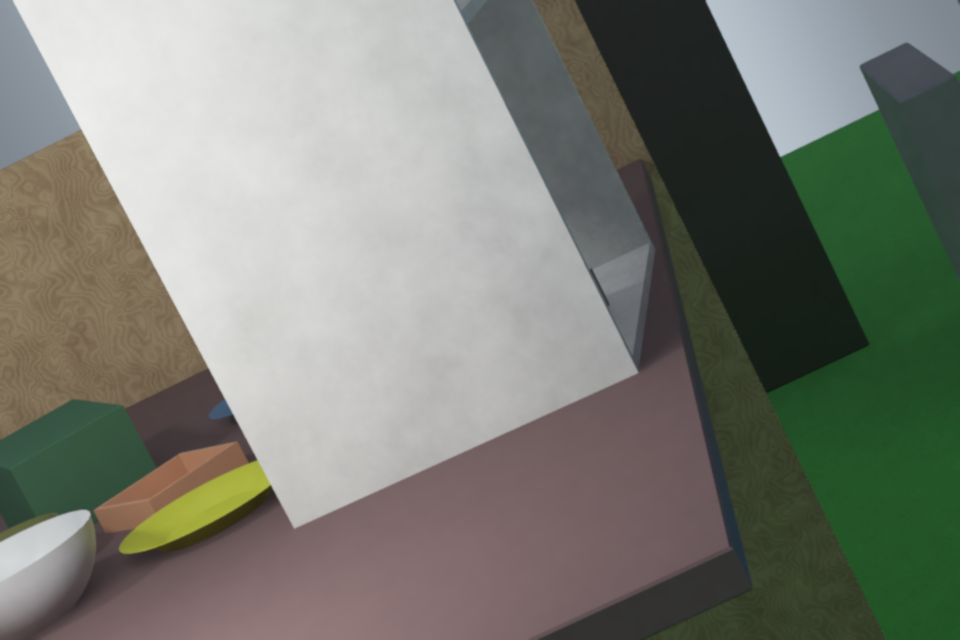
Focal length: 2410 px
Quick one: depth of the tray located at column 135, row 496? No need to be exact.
8ft

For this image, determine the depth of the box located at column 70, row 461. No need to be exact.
8ft

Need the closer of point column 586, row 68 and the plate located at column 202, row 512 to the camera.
the plate located at column 202, row 512

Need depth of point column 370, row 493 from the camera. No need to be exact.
6ft

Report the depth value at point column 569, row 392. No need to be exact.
6ft

